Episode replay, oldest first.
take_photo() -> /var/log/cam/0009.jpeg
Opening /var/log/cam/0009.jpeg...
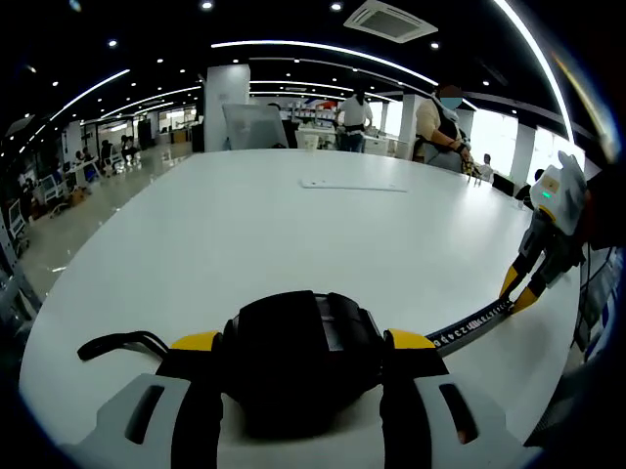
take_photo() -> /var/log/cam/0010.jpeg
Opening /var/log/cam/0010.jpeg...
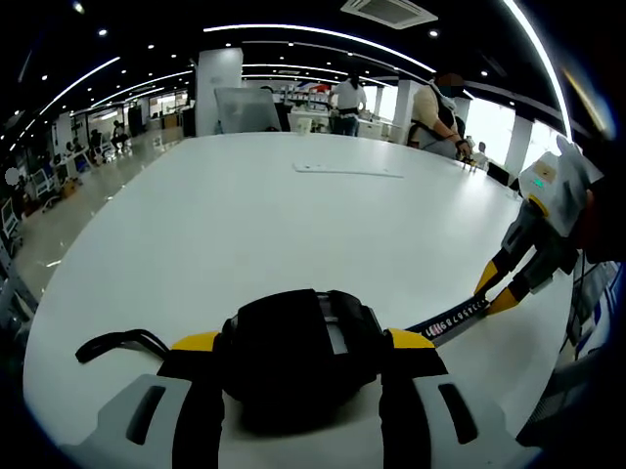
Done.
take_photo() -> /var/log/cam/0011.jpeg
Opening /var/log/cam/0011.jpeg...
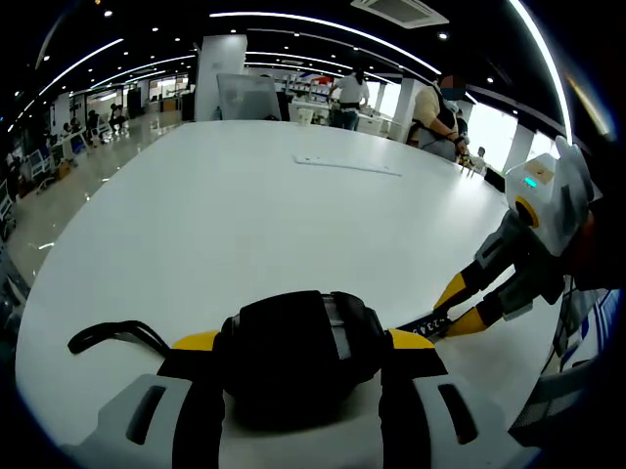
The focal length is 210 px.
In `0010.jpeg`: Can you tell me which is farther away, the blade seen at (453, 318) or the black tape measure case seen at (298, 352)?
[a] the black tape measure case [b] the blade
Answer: [b] the blade
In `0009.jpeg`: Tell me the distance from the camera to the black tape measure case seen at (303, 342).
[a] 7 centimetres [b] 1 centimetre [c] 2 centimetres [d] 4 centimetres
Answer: [a] 7 centimetres
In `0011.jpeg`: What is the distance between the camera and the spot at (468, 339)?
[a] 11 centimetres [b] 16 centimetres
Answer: [b] 16 centimetres
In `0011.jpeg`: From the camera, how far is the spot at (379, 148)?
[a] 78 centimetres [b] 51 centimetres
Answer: [a] 78 centimetres
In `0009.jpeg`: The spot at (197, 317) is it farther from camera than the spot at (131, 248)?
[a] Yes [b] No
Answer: [b] No
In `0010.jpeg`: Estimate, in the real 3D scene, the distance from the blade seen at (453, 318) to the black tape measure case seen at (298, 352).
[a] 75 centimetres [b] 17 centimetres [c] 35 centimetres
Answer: [b] 17 centimetres
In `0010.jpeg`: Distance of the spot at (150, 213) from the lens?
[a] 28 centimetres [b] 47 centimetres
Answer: [a] 28 centimetres
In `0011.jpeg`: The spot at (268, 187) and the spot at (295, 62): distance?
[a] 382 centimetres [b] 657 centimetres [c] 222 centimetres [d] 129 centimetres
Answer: [b] 657 centimetres
